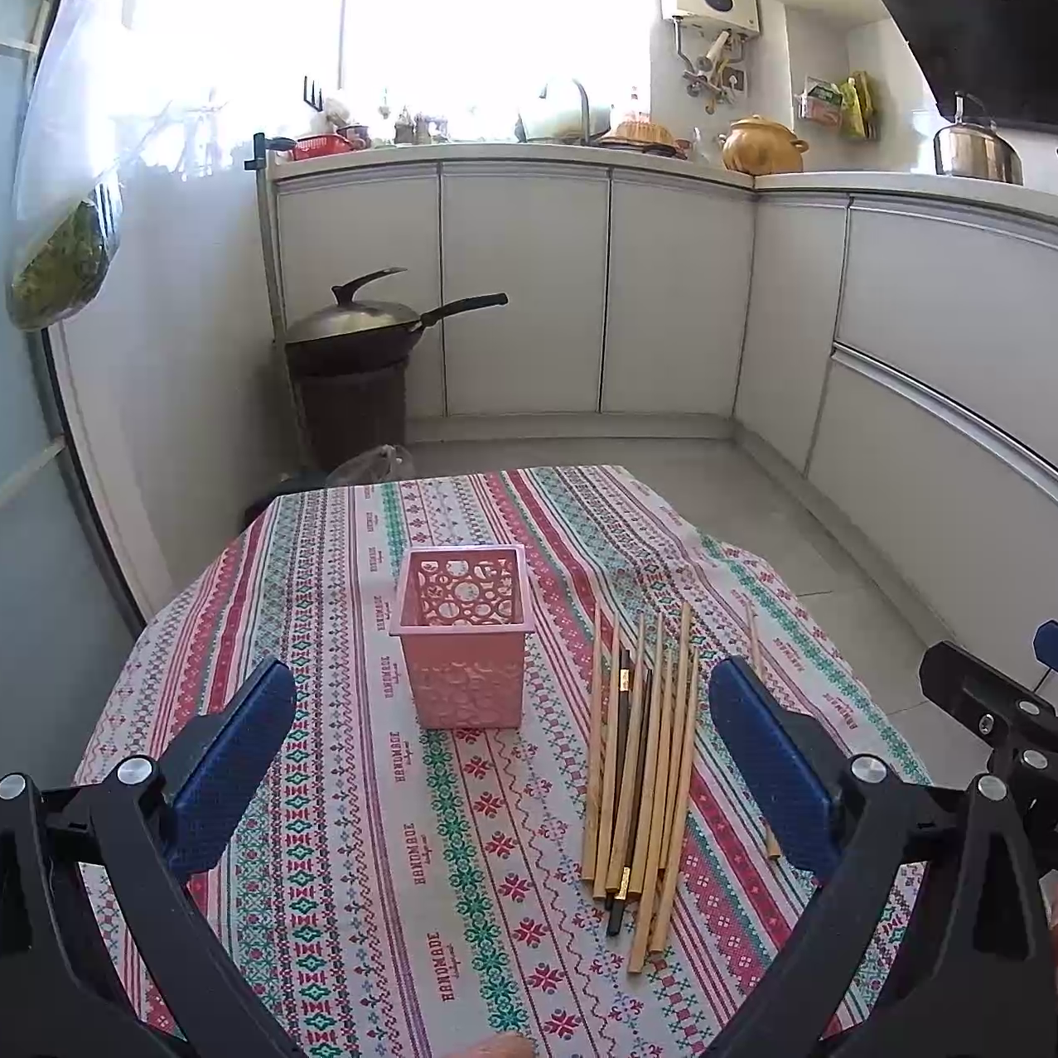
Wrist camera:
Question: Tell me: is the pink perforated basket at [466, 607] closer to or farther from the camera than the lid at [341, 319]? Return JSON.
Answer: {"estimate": "closer"}

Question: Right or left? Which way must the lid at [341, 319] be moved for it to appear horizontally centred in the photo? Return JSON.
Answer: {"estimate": "right"}

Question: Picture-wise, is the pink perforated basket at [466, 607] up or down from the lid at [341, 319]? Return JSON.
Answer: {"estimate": "down"}

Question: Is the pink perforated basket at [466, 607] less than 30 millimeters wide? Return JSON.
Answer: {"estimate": false}

